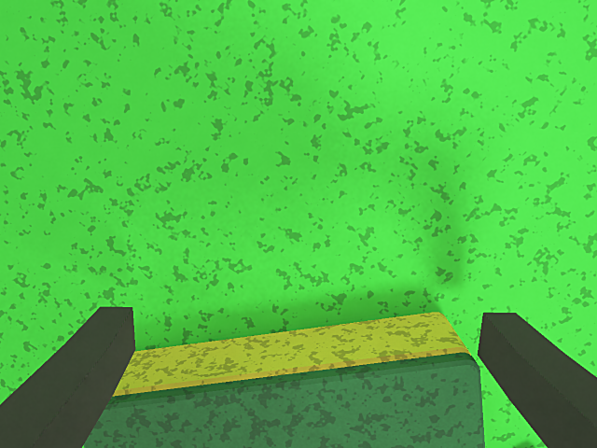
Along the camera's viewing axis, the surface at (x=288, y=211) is 168 mm out.
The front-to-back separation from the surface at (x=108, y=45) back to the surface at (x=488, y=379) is 32 mm.
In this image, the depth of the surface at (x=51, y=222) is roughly 167 mm.
